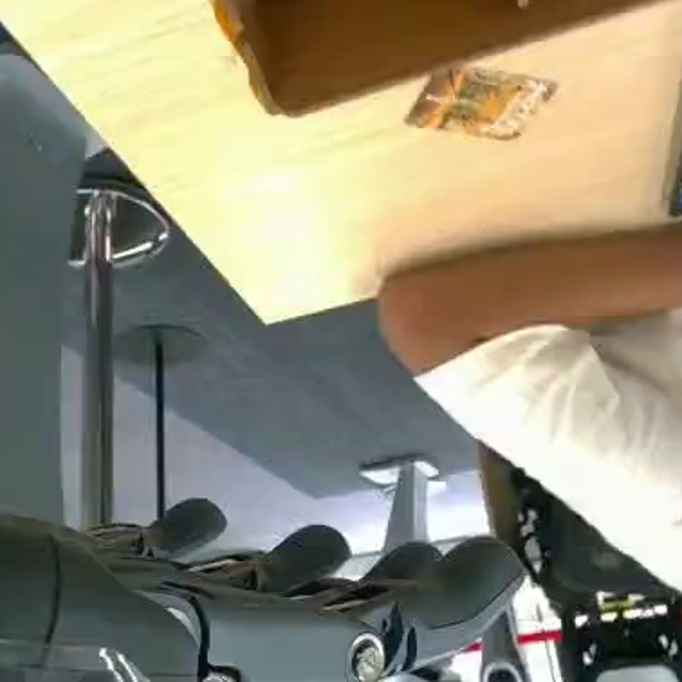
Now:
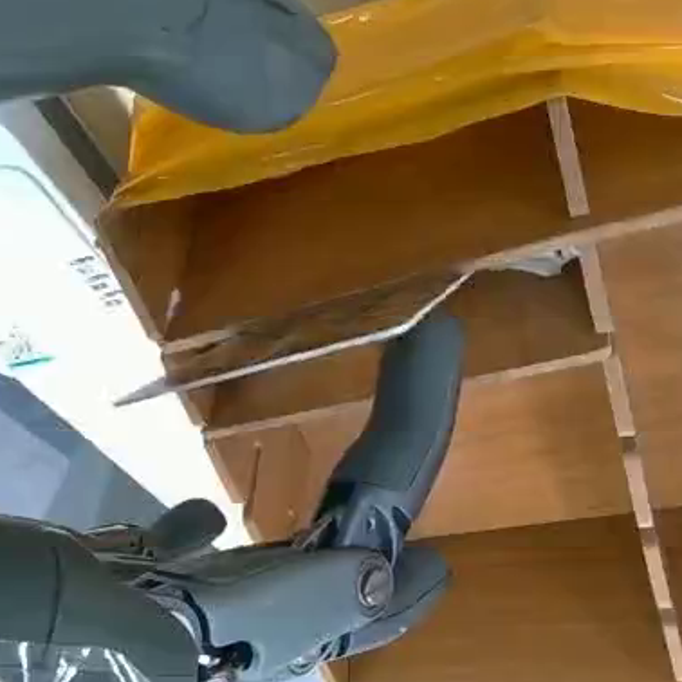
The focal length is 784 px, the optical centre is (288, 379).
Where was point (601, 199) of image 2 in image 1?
out of view
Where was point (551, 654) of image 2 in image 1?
[428, 25]
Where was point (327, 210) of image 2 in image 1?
out of view
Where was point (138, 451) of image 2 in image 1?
[40, 24]
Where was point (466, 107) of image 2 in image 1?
out of view
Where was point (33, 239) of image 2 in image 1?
out of view
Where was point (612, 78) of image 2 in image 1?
out of view
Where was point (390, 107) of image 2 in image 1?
out of view
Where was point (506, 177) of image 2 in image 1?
out of view
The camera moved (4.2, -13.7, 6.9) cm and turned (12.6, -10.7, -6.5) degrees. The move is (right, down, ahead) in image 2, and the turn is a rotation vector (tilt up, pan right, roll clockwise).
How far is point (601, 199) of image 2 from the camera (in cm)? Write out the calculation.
Same point in image 1: out of view, so can't triangulate
Depth by eye ≈ 15.0 cm
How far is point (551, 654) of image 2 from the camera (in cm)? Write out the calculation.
Same point in image 1: (428, 25)
Lens distortion: small
Without the rotation = (428, 25) rotated by (-12.6, 10.7, 6.5) degrees = (601, 229)
Parallax in y = 229 - 654 = -425 px
Pixels from centre = 229 - 379 = -150 px
Depth = (focal length · move down - pixels from centre · move ahead) / parallax = (784 · (-13.7) - (-150) · 6.9) / (-425) = (-10740.8 - (-1035)) / (-425) = -9705.8 / (-425) = 22.8 cm
